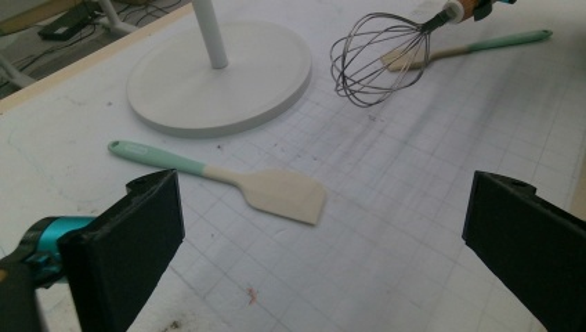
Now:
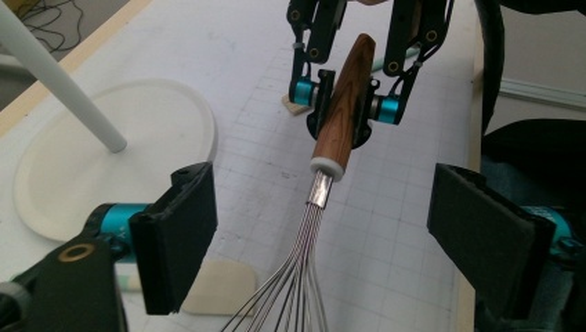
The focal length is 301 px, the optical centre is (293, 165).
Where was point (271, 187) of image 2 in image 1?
[356, 125]
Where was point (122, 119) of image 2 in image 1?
[228, 46]
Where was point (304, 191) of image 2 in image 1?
[389, 135]
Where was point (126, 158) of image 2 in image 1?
[224, 76]
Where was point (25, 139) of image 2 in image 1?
[144, 50]
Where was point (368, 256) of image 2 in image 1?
[449, 205]
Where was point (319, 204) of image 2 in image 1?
moved
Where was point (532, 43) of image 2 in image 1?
out of view
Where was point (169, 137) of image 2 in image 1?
[267, 66]
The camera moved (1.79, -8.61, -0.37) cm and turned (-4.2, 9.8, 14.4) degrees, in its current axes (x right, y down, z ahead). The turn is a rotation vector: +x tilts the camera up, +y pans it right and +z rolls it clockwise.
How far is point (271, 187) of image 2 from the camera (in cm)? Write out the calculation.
In image 1: (356, 125)
Lens distortion: small
With the camera's turn undone = (356, 125) rotated by (4.2, -9.8, -14.4) degrees = (290, 95)
Shift in y = 95 - 187 = -92 px
Pixels from centre = 95 - 165 = -70 px
Depth = (focal length × move down - pixels from centre × move ahead) / shift = (301 × (-8.61) - (-70) × (-0.37)) / (-92) = (-2591.61 - 25.9) / (-92) = -2617.51 / (-92) = 28.5 cm
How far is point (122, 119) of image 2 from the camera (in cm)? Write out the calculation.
In image 1: (228, 46)
Lens distortion: small
With the camera's turn undone = (228, 46) rotated by (4.2, -9.8, -14.4) degrees = (135, 40)
Shift in y = 40 - 119 = -79 px
Pixels from centre = 40 - 165 = -125 px
Depth = (focal length × move down - pixels from centre × move ahead) / shift = (301 × (-8.61) - (-125) × (-0.37)) / (-79) = (-2591.61 - 46.25) / (-79) = -2637.86 / (-79) = 33.4 cm
